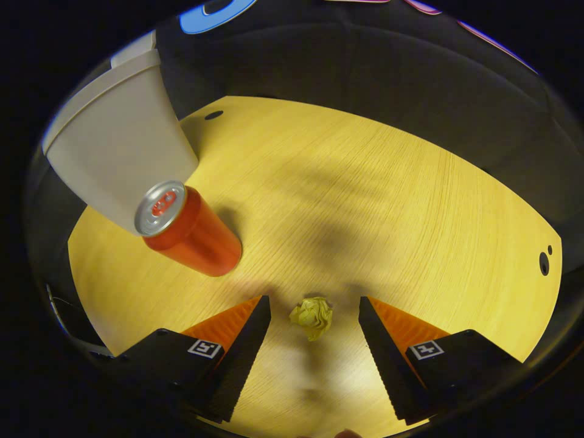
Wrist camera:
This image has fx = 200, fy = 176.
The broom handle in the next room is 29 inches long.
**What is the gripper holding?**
Nothing, its jaws are open

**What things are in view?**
Red can, whitish bin, crumpled yellowish wad, wooden table, gripper jaws

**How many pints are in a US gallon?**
There are eight pints in a US gallon.

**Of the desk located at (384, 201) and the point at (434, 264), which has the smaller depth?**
the point at (434, 264)

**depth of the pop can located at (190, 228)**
5.0 in

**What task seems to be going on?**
The gripper seems about to pick up a crumpled yellowish wad, perhaps to put it in the bin.

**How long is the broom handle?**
29 inches

